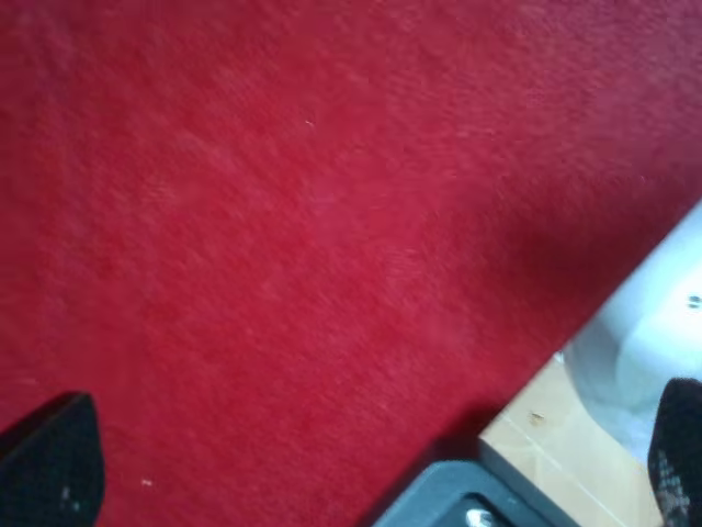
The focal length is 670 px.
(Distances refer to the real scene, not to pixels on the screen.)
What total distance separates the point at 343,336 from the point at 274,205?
6.7cm

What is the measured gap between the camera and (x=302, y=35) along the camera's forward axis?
28.7 centimetres

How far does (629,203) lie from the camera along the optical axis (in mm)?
280

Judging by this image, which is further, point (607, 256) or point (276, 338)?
point (276, 338)

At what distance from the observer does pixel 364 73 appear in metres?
0.286

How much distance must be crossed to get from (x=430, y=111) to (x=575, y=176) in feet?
0.218

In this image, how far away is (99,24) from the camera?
11.52 inches

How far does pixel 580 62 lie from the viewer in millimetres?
275

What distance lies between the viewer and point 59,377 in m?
0.322

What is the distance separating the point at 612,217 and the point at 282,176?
0.142 metres

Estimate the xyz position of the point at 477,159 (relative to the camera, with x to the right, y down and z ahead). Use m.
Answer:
(0.055, -0.043, 0.286)

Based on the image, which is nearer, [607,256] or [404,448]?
[607,256]

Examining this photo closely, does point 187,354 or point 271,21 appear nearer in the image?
point 271,21

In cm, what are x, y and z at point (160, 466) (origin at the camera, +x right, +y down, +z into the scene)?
(-9.1, 9.9, 32.4)

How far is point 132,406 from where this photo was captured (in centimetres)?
32.0

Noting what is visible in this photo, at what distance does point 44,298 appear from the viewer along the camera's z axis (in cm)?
31.7

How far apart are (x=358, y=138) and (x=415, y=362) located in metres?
0.103

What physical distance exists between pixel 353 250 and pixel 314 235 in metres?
0.019

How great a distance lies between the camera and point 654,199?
279 mm

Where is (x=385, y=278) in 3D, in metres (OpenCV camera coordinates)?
(0.016, 0.008, 0.298)

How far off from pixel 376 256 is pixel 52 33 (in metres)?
0.172
